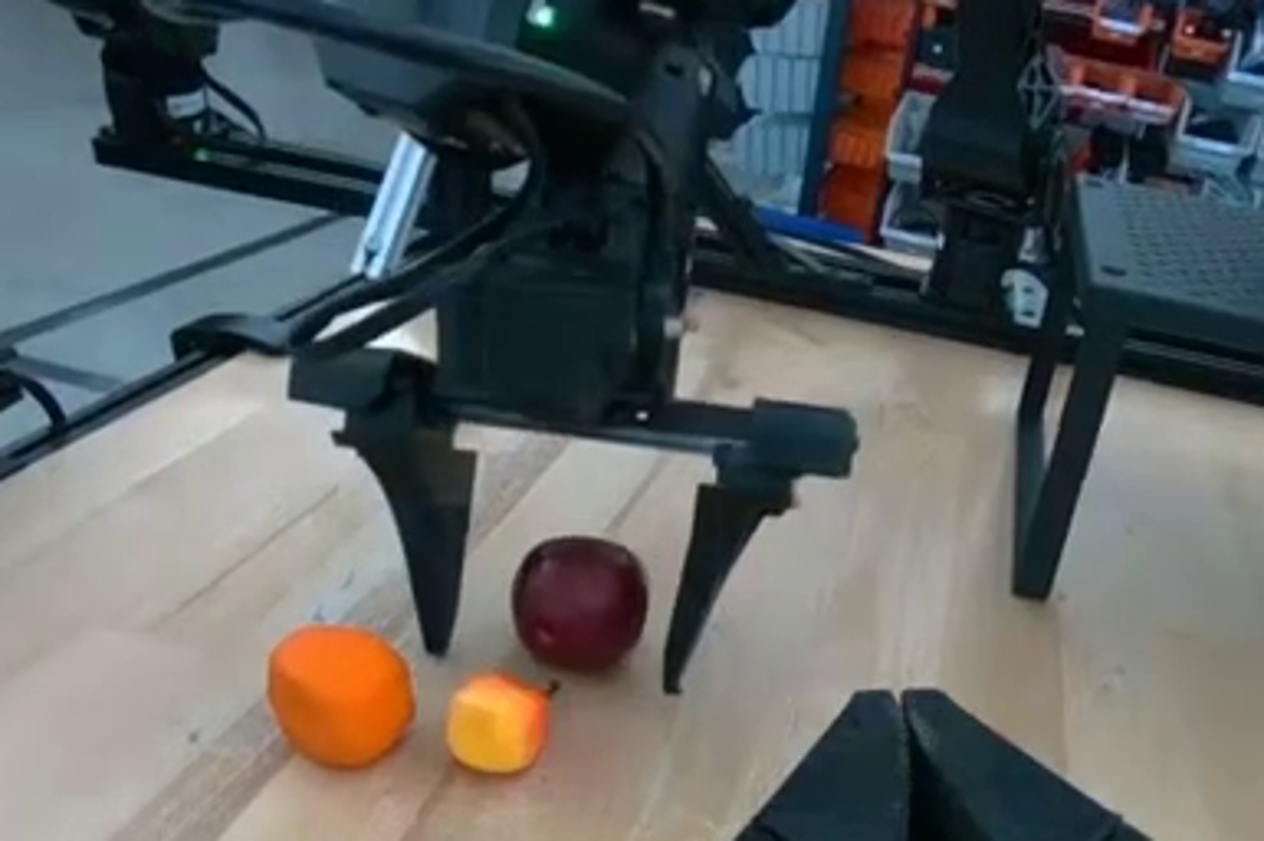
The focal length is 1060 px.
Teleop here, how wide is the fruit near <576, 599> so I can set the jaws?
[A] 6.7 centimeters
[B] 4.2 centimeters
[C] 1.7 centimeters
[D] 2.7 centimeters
B

